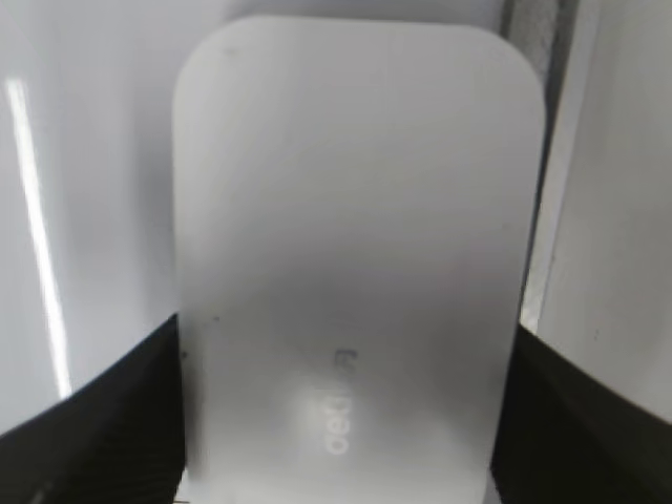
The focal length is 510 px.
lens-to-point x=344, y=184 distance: 3.4 inches.
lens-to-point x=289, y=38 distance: 3.1 inches.
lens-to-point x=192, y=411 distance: 4.0 inches.
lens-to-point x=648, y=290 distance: 5.5 inches.
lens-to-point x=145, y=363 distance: 3.6 inches.
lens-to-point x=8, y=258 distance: 5.5 inches.
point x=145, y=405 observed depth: 3.4 inches.
